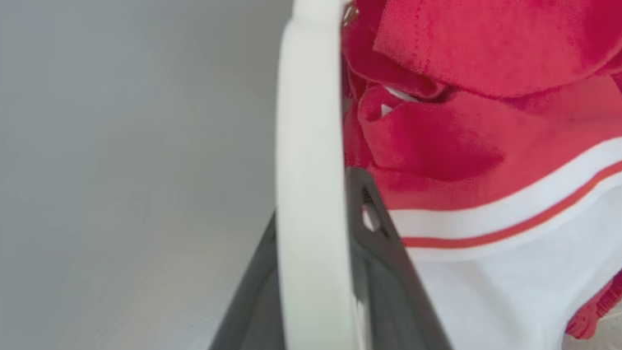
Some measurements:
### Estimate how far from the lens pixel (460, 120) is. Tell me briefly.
Maybe 4.7 inches.

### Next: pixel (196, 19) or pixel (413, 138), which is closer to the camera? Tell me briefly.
Pixel (413, 138) sits closer.

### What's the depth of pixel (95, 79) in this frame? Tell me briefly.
Looks like 8.9 inches.

